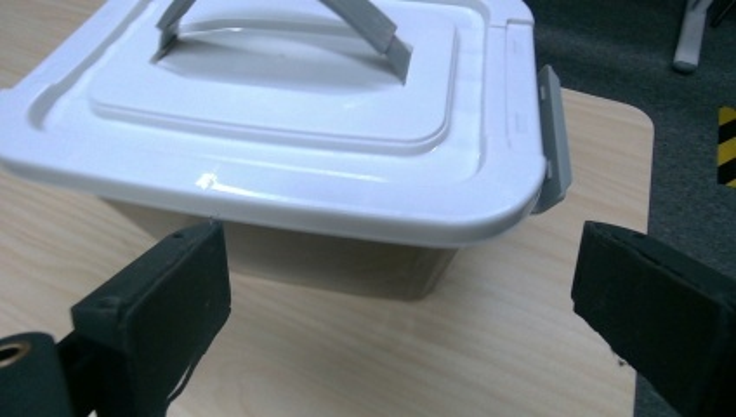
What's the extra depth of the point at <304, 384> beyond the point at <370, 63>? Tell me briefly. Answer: About 0.043 m further away.
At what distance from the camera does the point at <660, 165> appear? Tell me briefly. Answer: Approximately 1.104 m.
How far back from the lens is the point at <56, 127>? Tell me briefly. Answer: Estimated at 0.170 m.
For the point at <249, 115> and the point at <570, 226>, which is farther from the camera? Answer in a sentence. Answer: I'd go with the point at <570, 226>.
